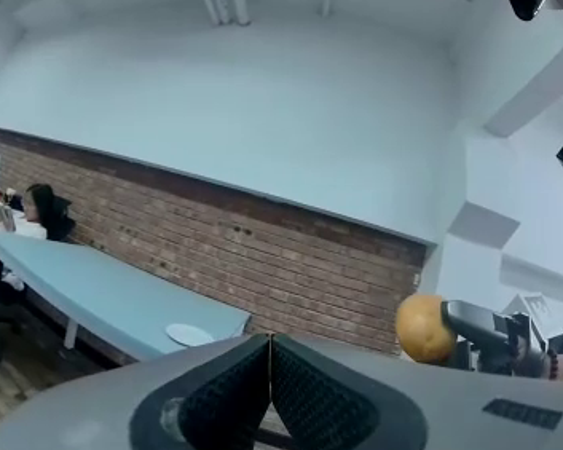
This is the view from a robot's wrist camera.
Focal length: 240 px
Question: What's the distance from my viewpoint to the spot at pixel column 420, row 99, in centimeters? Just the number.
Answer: 145.7

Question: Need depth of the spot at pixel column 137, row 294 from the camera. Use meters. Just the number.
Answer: 0.920

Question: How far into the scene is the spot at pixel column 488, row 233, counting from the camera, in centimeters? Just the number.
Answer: 114.6

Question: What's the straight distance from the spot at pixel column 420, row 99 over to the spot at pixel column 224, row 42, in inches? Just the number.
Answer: 60.4

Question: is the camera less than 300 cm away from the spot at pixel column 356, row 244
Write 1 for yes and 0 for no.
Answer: 1

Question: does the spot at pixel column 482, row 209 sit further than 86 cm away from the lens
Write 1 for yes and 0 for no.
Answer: 1

